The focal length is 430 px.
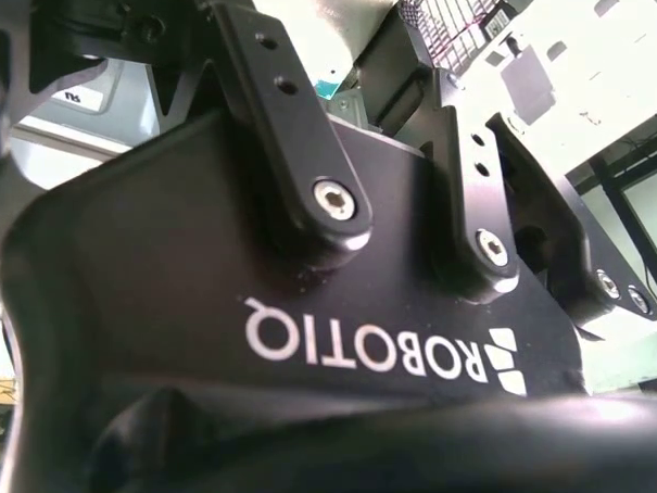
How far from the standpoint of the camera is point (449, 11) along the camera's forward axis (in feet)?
0.884

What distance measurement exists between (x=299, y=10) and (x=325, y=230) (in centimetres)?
10.2

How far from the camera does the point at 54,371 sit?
0.171 ft

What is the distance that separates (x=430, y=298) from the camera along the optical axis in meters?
0.084

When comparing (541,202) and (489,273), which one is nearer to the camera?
(489,273)

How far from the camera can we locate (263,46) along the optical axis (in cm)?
9.0

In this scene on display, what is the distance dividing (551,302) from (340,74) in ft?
0.356

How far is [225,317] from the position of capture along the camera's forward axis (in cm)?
6.2

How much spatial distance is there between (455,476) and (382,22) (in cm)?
14.8

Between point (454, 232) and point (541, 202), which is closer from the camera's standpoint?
point (454, 232)

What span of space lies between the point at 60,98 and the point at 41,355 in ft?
0.816

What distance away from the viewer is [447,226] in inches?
3.54

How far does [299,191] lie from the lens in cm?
7.0

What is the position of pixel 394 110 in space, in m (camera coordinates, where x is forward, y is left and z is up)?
(0.148, -0.023, 0.047)

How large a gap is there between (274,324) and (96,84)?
0.269 metres

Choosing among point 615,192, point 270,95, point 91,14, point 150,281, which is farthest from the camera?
point 615,192

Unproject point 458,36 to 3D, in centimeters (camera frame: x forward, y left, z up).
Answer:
(25.0, -7.6, 12.3)

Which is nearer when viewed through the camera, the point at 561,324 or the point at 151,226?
the point at 151,226

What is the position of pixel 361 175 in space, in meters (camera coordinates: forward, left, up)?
(0.092, -0.007, 0.015)

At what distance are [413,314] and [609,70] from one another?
0.476 meters

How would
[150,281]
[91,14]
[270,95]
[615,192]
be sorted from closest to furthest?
[150,281] < [270,95] < [91,14] < [615,192]

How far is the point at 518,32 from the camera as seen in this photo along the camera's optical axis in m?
0.207

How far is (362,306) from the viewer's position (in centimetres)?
7.5
